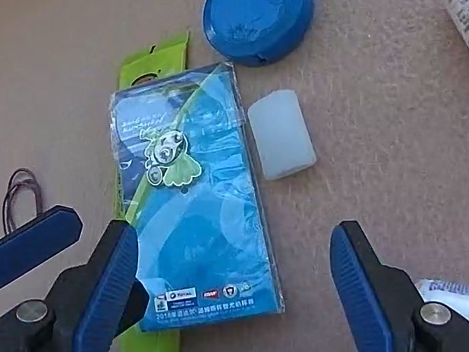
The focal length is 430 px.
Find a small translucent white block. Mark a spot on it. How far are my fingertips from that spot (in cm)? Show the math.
Where the fingertips would meet: pixel (235, 237), depth ≈ 12.9 cm
Small translucent white block: pixel (280, 133), depth ≈ 15.9 cm
Forward = object depth - fingertip depth = 15.9 - 12.9 = 3.0 cm
Right of the fingertips ≈ 1.7 cm
Down from the fingertips ≈ -3.2 cm
Straight-line distance = √(forward² + right² + down²) = √(3.0² + 1.7² + (-3.2)²) = 4.7 cm
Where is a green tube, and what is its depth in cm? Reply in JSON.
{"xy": [155, 63], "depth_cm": 21.2}
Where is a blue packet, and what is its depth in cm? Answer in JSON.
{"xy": [196, 193], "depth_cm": 16.8}
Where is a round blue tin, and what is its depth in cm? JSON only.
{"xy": [258, 9], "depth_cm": 17.5}
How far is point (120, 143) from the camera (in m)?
0.185
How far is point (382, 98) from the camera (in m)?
0.151
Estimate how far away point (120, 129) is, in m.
0.188
